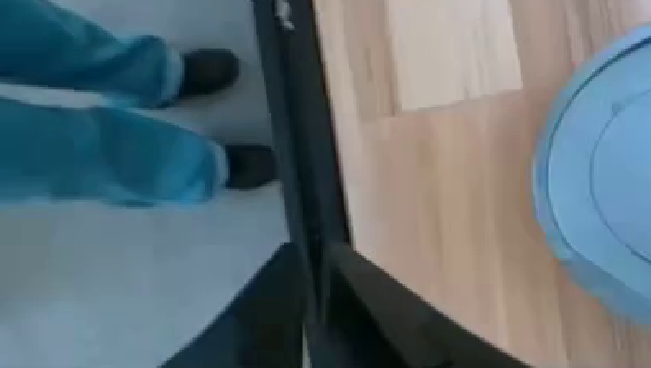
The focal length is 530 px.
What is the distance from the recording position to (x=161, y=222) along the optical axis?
0.748 m

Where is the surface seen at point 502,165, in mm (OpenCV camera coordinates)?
(47, -5, 149)

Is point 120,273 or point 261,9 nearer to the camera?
point 261,9

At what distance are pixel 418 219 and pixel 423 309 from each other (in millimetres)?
85

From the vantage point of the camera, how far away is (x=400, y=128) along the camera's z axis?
6.22 inches

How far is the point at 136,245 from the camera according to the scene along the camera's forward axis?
768 millimetres

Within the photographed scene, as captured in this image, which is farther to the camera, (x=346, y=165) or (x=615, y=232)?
(x=346, y=165)

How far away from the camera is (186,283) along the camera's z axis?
2.425 ft

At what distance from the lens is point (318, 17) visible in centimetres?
16.2

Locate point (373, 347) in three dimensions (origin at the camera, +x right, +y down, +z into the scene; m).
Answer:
(0.006, 0.021, 0.070)

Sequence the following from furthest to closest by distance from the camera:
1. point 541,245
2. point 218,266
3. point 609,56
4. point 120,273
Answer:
point 120,273
point 218,266
point 541,245
point 609,56

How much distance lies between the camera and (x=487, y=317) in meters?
0.154

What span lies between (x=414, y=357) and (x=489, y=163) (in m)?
0.098

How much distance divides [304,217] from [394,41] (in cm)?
5.9

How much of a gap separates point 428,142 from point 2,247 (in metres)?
0.946

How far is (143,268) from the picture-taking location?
30.17 inches

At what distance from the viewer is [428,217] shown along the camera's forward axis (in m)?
0.158

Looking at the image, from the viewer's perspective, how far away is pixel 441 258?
158 mm

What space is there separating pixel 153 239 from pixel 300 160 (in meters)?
0.643

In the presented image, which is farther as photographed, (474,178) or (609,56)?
(474,178)

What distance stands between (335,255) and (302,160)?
72mm

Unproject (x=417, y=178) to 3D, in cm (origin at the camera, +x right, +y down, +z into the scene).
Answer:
(2.6, -0.2, 15.8)

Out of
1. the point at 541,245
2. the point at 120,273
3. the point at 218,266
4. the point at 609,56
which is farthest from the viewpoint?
the point at 120,273
